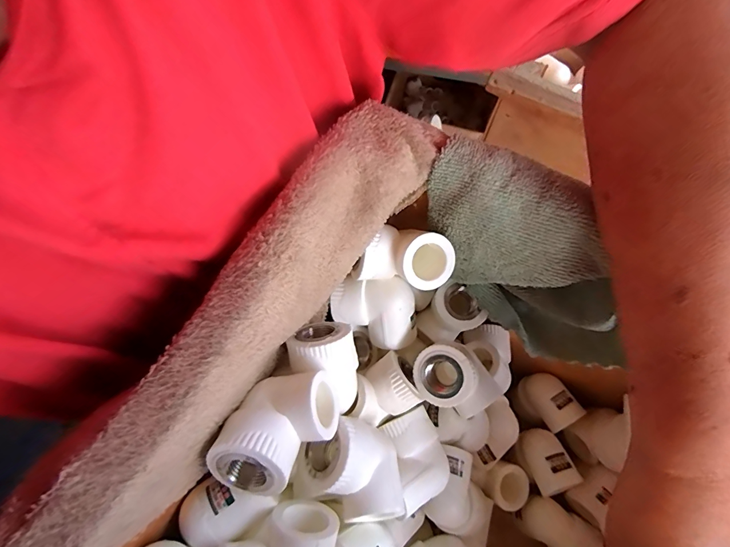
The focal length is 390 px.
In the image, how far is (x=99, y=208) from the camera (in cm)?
15.6

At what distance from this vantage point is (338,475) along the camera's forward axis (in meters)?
0.206

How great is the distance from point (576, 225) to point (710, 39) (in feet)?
0.284

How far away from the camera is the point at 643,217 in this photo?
6.68 inches

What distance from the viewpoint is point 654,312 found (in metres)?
0.169

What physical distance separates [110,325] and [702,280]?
0.882ft

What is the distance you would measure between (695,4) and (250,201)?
20.5cm

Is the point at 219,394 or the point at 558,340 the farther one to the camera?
the point at 558,340

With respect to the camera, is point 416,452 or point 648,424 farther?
point 416,452

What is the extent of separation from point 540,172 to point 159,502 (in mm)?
244

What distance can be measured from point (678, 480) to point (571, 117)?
0.300 metres

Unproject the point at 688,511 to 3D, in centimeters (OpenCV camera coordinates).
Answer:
(13.7, 10.1, 16.5)

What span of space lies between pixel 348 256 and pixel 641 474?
17.6 centimetres

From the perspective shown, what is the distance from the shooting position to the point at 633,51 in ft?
0.535

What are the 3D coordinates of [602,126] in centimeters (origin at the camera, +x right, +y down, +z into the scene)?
(11.1, -6.8, 18.2)

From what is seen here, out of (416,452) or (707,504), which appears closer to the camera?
(707,504)

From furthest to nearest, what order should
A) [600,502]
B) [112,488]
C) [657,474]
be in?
1. [600,502]
2. [657,474]
3. [112,488]

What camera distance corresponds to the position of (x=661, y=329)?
16.7 centimetres

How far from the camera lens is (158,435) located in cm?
15.3

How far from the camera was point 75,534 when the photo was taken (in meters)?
0.137

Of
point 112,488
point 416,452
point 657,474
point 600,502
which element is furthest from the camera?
point 600,502

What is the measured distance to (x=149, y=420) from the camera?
155 mm

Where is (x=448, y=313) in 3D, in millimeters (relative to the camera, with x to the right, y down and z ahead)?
(60, 29, 283)
